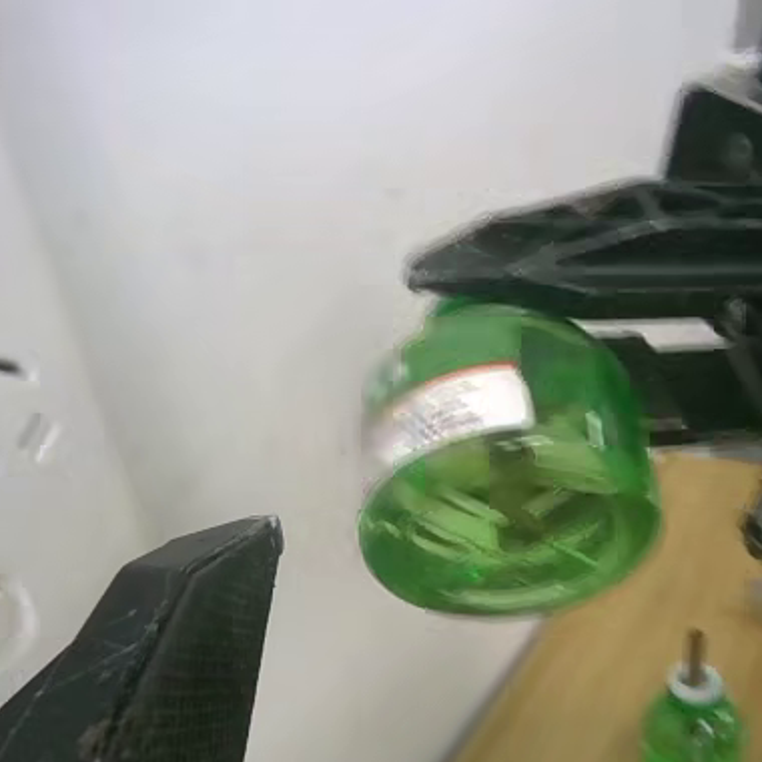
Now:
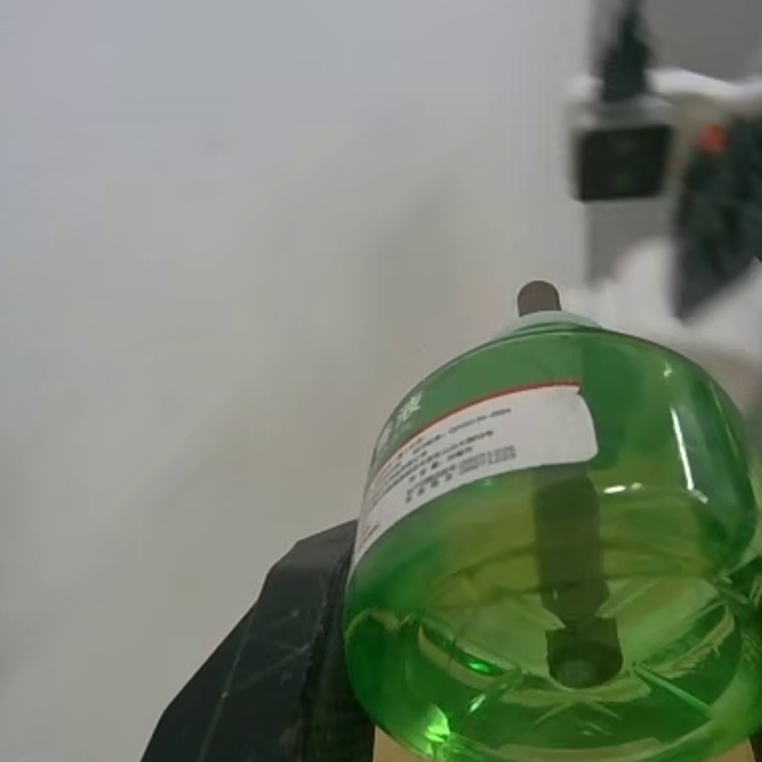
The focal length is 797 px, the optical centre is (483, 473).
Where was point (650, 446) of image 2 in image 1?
on the gripper
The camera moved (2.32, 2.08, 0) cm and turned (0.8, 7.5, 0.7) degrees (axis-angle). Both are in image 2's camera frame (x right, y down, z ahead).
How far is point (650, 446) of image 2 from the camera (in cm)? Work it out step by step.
Same point in image 1: it moves with the camera, so can't triangulate
Depth by eye ≈ 6.5 cm
